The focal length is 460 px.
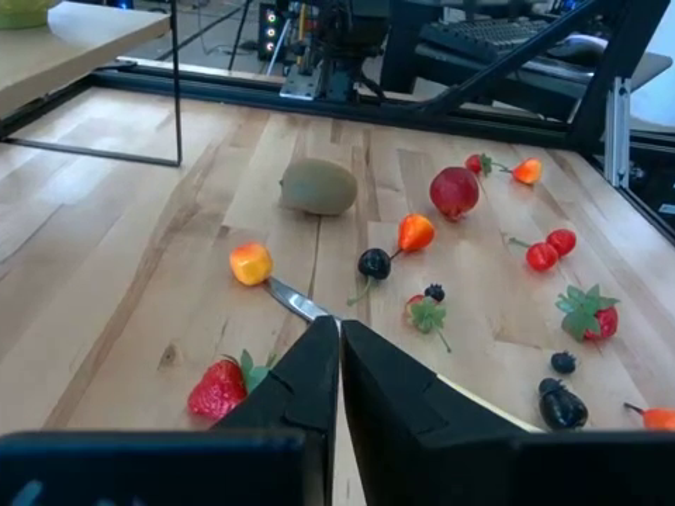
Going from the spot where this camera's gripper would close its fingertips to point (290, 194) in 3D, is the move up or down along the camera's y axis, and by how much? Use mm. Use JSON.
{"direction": "up", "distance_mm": 74}

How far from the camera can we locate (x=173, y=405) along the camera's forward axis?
24.4cm

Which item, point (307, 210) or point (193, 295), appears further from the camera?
point (307, 210)

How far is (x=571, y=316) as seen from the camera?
348mm

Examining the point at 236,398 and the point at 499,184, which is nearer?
the point at 236,398

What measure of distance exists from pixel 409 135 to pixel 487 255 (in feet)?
0.947

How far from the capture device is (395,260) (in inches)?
15.58

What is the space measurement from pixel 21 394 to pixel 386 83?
79.4cm

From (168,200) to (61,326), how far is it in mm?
175

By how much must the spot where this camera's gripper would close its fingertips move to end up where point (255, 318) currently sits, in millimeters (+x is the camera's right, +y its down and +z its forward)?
(-57, 25, 200)

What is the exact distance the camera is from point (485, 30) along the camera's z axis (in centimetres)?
90.3

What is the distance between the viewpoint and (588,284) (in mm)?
411

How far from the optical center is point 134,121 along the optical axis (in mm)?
561

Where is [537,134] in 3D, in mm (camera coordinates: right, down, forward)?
(290, -173, 689)

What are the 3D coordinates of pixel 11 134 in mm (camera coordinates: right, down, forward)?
(-369, -135, 484)

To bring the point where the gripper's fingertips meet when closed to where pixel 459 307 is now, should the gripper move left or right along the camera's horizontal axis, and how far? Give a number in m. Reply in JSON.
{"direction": "right", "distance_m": 0.091}

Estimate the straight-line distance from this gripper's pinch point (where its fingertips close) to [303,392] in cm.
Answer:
4.2

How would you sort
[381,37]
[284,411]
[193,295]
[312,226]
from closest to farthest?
1. [284,411]
2. [193,295]
3. [312,226]
4. [381,37]

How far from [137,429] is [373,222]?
0.282 meters

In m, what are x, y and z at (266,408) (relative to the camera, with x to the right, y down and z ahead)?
(-0.010, 0.022, 0.063)

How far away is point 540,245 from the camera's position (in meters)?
0.416

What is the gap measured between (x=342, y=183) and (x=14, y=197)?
29.7 centimetres

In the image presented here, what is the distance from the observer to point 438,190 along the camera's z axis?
464 mm

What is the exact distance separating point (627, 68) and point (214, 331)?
0.664 metres

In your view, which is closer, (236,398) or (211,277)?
(236,398)

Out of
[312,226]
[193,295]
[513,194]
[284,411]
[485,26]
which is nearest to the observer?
[284,411]

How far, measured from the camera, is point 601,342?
1.144 feet
